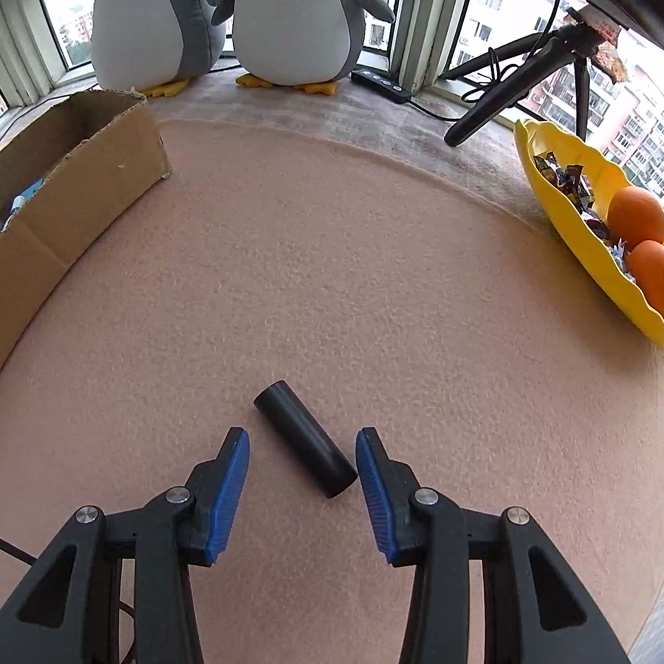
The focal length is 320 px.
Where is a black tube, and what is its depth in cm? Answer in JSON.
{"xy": [281, 406], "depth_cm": 12.5}
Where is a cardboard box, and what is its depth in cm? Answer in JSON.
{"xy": [96, 150], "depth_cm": 12.1}
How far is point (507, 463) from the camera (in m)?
0.131
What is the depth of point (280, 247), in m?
0.165
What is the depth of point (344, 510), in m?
0.126
